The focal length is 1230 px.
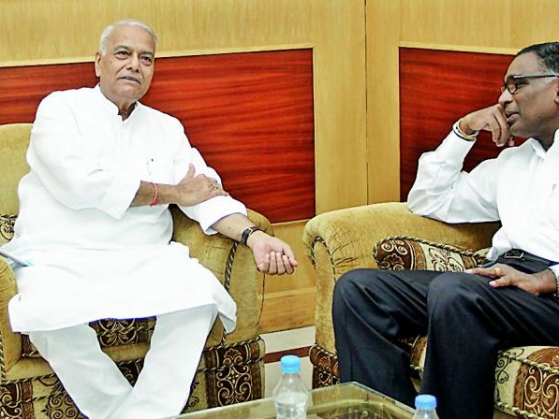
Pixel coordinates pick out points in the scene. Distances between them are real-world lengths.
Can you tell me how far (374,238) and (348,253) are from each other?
0.10m

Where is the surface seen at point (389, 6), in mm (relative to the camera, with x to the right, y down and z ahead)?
(435, -808, 4859)

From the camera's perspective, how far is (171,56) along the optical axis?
4587 millimetres

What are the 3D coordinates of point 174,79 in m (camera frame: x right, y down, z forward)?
(-0.39, -0.49, 4.61)

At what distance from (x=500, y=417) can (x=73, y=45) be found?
84.4 inches

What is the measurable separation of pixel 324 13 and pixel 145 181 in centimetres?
148

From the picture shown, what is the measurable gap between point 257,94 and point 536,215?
1.63m

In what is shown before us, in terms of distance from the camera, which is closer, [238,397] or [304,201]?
[238,397]

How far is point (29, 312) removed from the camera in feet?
11.0

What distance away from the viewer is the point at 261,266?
11.6 ft

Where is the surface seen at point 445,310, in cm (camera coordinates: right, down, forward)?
(42, 26, 311)

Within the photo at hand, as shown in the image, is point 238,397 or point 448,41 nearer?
point 238,397

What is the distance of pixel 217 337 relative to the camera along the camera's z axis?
367cm

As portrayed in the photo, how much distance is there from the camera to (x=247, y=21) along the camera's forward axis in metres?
4.74

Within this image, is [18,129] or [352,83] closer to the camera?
[18,129]

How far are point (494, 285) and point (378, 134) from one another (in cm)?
188

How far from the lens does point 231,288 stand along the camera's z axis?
3.71 metres

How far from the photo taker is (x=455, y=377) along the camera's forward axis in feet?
10.0

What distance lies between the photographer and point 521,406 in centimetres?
299

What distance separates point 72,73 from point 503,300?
1941 mm

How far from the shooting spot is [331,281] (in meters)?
3.64
